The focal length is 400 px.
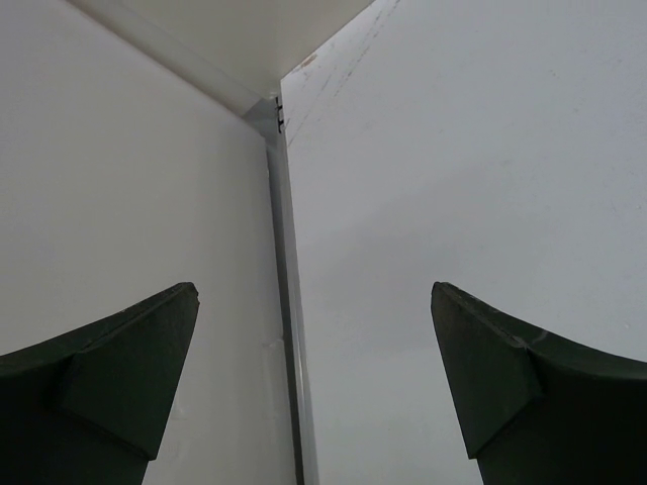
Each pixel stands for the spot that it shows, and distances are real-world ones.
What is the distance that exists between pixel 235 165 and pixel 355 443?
0.40 meters

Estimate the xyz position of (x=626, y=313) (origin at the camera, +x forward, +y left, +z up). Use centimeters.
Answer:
(25.3, -19.4, -4.2)

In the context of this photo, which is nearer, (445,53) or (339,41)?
(445,53)

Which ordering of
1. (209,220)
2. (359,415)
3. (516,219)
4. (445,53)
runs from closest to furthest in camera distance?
(516,219) < (359,415) < (445,53) < (209,220)

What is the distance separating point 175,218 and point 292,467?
1.039 feet

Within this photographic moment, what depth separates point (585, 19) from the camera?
317 millimetres

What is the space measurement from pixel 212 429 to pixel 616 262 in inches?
14.82

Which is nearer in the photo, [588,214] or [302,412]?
[588,214]

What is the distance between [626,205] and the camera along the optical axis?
26.8 cm

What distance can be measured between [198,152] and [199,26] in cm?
15.4

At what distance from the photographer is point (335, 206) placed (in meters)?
0.45

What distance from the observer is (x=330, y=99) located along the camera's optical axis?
0.50m

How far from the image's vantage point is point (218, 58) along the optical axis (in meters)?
0.54

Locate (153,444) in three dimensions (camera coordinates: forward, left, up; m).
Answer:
(0.115, 0.051, -0.058)

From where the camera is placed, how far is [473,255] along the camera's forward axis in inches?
12.98

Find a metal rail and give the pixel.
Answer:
(287, 302)

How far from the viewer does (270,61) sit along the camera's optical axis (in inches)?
21.84

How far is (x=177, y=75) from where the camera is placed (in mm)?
551
